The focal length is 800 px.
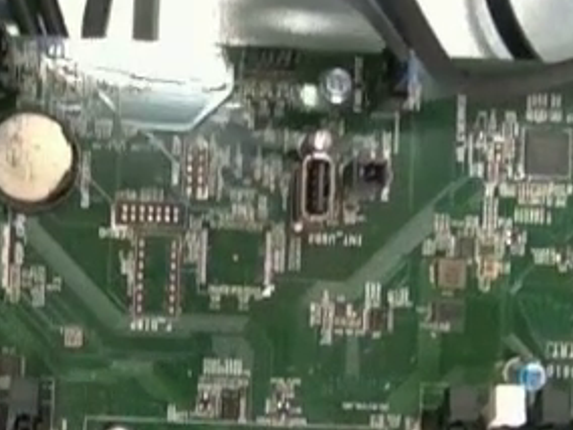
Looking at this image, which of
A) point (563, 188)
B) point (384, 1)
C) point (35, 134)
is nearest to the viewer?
point (384, 1)

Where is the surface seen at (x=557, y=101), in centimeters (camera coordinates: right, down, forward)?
(6.5, -2.6, 20.7)

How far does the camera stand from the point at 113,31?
0.21 m

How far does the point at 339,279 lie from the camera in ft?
0.63

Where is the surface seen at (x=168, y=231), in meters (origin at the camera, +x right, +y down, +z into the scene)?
(-0.028, 0.004, 0.188)

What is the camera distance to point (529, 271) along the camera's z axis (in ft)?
0.65

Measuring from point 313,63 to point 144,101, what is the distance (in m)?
0.04

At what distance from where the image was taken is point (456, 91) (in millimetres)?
189

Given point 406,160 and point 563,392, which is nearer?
point 563,392

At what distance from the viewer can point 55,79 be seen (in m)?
0.19

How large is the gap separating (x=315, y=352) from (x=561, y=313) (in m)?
0.06

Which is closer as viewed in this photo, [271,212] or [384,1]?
[384,1]

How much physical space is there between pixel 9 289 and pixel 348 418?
85 mm

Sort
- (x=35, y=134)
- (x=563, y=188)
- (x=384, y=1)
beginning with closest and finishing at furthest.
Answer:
(x=384, y=1) → (x=35, y=134) → (x=563, y=188)

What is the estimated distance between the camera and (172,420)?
18.1cm

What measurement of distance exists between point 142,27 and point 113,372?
0.291 ft

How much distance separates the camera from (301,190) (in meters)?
0.19

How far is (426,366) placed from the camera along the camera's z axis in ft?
0.63

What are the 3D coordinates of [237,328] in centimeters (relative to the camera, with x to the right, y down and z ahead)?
(-1.2, 2.7, 18.7)

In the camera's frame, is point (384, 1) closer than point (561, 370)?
Yes

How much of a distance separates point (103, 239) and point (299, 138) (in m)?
0.05

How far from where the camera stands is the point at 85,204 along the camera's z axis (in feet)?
0.61
